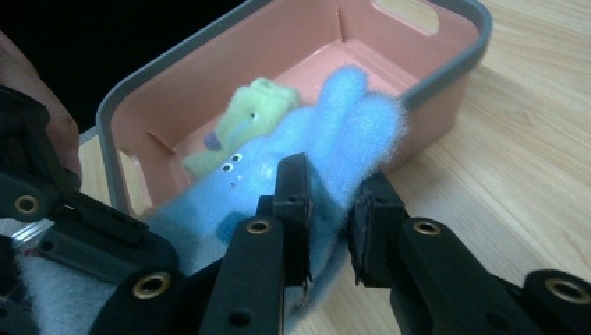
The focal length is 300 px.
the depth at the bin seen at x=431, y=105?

19.8 centimeters.

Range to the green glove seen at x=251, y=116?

26.3 centimeters.

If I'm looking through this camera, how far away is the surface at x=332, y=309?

20.5 centimeters.

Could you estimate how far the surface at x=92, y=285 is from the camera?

8.8 centimeters.

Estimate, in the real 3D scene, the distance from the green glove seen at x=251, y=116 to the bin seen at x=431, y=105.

14.3 centimeters.

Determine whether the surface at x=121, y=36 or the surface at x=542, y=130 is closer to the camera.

The surface at x=542, y=130.

